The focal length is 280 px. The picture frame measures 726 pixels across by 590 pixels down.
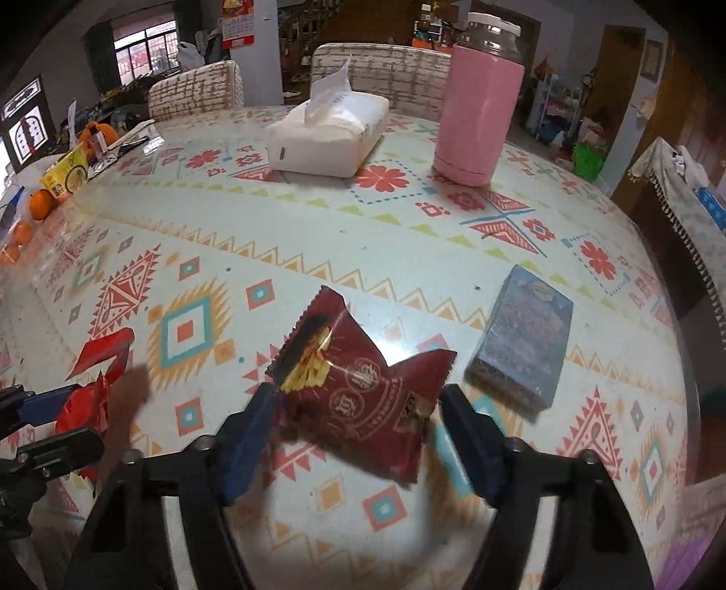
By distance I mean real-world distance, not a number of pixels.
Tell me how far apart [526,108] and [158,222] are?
4253 mm

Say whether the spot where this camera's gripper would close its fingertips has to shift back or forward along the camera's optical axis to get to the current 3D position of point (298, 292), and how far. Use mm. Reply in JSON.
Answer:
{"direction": "forward", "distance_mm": 45}

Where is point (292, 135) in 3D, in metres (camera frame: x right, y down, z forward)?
(-0.060, -0.163, 0.213)

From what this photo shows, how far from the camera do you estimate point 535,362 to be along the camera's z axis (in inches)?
5.17

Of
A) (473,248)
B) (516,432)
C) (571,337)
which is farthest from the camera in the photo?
(473,248)

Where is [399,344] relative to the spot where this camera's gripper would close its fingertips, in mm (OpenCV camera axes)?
(22, -19, 27)

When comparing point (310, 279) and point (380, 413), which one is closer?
point (380, 413)

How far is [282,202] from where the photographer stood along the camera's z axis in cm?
22.6

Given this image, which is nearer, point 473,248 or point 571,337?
point 571,337

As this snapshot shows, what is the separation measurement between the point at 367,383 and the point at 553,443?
12.3 cm

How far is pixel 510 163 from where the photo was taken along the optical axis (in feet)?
0.990

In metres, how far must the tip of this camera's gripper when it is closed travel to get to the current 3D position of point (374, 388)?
0.026

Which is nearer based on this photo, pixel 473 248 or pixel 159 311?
pixel 159 311

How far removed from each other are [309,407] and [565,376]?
16.1cm

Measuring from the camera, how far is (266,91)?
6.497ft

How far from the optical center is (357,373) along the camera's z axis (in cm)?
10.7

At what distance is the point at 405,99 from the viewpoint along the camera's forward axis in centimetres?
55.1

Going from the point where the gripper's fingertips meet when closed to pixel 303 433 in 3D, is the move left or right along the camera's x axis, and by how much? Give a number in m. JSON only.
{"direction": "left", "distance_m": 0.028}

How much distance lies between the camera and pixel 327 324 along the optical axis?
0.116 m

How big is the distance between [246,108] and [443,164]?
457 mm

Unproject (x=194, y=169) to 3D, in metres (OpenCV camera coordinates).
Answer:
(-0.210, -0.185, 0.277)

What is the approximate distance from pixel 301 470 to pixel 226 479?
6.4 centimetres

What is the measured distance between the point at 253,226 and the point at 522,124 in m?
4.208

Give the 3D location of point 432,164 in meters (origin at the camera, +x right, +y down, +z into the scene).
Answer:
(0.083, -0.167, 0.274)

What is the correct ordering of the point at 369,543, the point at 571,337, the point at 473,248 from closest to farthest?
1. the point at 369,543
2. the point at 571,337
3. the point at 473,248

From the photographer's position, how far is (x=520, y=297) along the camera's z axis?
0.154m

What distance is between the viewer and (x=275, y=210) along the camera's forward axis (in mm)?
221
